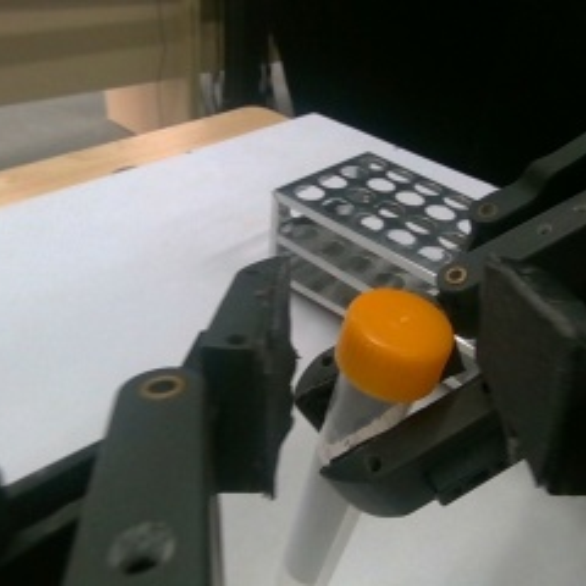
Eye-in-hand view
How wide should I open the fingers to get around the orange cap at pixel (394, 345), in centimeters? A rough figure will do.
~2 cm
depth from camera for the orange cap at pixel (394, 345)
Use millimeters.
~94 mm
